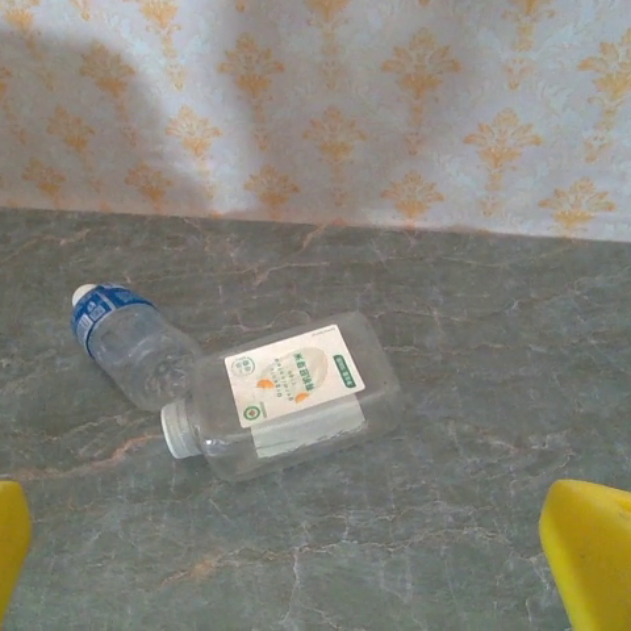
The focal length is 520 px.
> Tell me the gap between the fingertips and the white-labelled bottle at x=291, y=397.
around 25.5 cm
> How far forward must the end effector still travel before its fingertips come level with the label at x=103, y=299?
around 31.3 cm
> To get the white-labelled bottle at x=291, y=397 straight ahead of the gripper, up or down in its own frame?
down
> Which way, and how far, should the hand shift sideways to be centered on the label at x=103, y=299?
left: 14.7 cm
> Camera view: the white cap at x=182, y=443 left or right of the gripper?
left
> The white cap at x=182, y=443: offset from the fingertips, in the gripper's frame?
left: 7.0 cm, down: 16.4 cm, forward: 21.0 cm
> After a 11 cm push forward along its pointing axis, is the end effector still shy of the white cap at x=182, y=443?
yes
